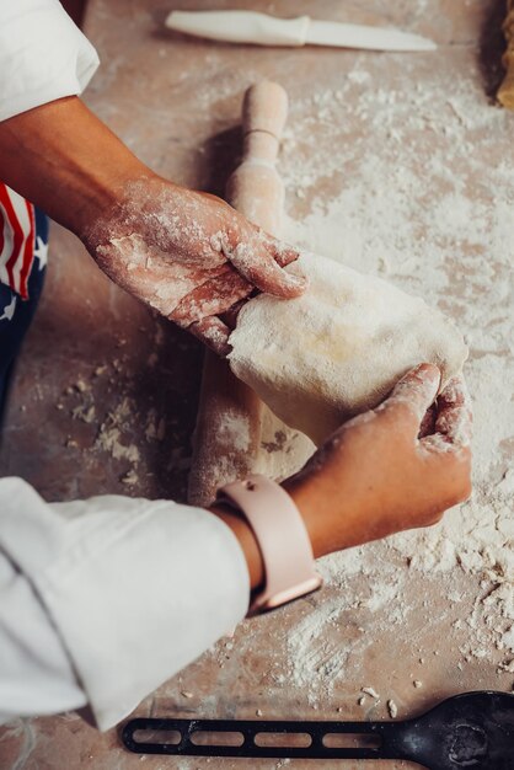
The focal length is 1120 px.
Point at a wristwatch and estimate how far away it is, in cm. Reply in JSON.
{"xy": [274, 540], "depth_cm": 70.5}
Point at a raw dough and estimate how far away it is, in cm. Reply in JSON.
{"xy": [337, 345], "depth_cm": 83.8}
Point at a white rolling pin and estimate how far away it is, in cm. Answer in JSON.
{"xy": [218, 380], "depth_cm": 91.9}
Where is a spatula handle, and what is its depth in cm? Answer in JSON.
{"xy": [262, 738], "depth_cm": 84.4}
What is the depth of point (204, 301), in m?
0.91
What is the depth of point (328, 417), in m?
0.85
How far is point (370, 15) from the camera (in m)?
1.13
